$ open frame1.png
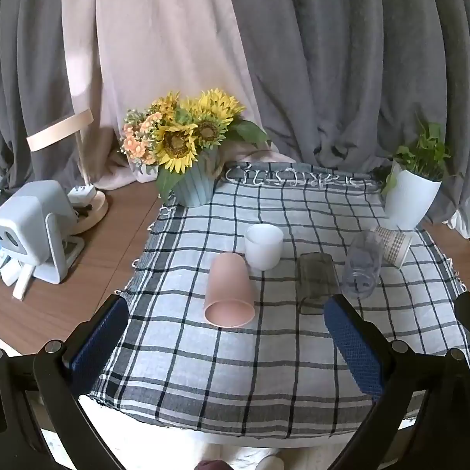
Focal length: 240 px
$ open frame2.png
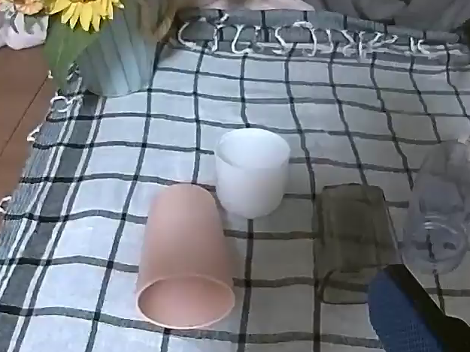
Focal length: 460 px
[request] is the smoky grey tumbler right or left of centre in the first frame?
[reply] Right
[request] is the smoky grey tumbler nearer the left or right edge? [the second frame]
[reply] Right
